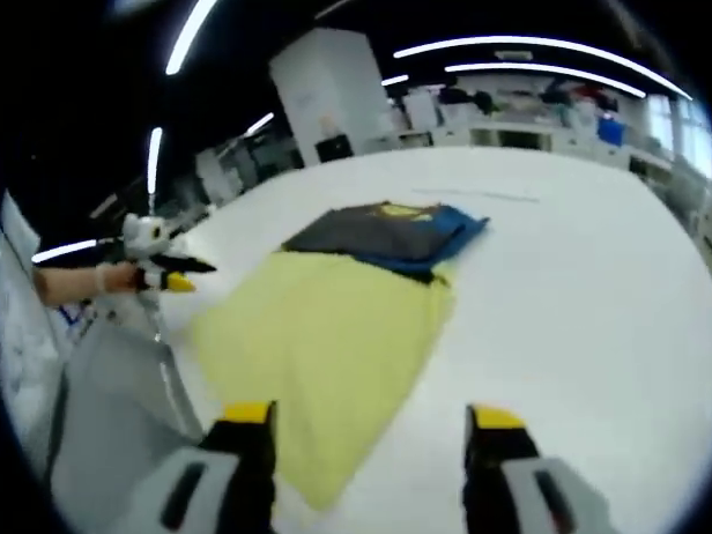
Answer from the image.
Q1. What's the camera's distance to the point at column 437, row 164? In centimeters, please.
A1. 70.5 centimeters

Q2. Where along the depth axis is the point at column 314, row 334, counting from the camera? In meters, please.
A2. 0.245 meters

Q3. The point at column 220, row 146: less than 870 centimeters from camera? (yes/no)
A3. yes

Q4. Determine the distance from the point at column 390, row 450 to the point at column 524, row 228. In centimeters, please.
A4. 33.8 centimeters

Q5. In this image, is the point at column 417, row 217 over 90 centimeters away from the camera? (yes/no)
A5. no

